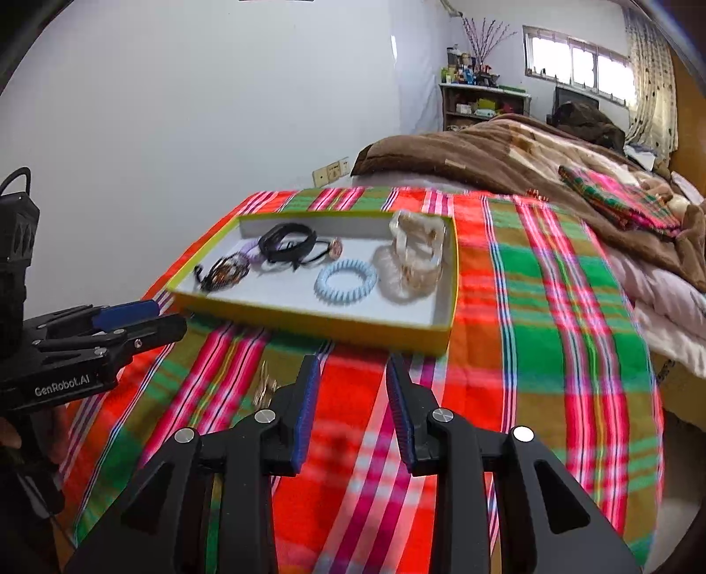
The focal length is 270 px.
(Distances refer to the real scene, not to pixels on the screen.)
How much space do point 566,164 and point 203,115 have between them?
3.945 feet

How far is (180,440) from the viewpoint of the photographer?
0.199ft

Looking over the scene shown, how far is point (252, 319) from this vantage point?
0.721ft

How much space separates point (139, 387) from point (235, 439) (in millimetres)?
220

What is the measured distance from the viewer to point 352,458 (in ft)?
0.467

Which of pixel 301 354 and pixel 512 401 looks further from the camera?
pixel 301 354

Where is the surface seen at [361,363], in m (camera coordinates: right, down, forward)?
(0.007, 0.048, 0.189)

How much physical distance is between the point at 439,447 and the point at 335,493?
0.322 ft

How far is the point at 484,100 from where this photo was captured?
161.0 cm

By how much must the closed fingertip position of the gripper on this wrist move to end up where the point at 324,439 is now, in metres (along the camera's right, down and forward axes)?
(-0.018, 0.054, 0.024)

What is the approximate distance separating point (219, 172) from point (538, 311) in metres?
1.000

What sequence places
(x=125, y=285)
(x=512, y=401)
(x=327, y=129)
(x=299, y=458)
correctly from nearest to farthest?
(x=299, y=458) < (x=512, y=401) < (x=125, y=285) < (x=327, y=129)

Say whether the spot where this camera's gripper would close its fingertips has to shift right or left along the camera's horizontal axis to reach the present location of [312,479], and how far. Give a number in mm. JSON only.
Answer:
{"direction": "left", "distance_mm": 25}

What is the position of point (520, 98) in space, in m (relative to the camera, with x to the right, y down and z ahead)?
(1.334, -1.566, 1.406)

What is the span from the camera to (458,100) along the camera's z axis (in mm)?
1742

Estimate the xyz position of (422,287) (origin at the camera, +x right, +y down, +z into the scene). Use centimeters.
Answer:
(5.9, -0.7, 22.3)

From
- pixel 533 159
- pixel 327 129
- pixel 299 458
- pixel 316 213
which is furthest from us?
pixel 327 129

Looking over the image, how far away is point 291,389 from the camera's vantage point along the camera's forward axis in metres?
0.094

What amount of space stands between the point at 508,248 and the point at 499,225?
4.9 centimetres

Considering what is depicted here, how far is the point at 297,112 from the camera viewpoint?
94.0 cm

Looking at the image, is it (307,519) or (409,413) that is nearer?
(409,413)

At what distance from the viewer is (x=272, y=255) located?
10.80 inches

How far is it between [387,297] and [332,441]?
127mm

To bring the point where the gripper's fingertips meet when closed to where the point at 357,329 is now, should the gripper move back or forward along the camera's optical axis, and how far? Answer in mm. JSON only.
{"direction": "forward", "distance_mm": 56}

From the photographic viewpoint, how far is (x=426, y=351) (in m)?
0.182

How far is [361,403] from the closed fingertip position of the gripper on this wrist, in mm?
51

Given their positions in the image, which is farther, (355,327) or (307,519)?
(355,327)
